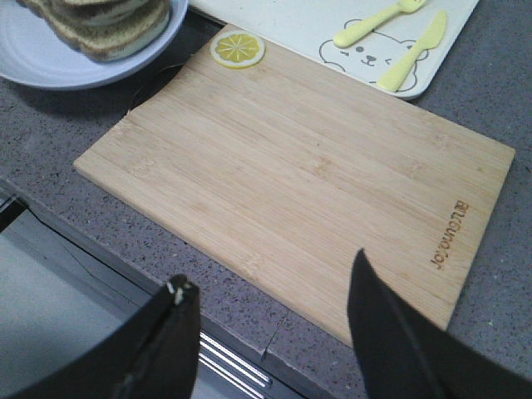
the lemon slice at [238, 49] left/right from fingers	1.3 in left.
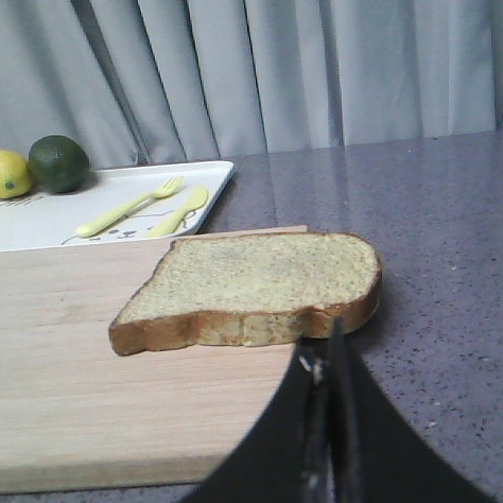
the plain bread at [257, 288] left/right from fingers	1.5 in left.
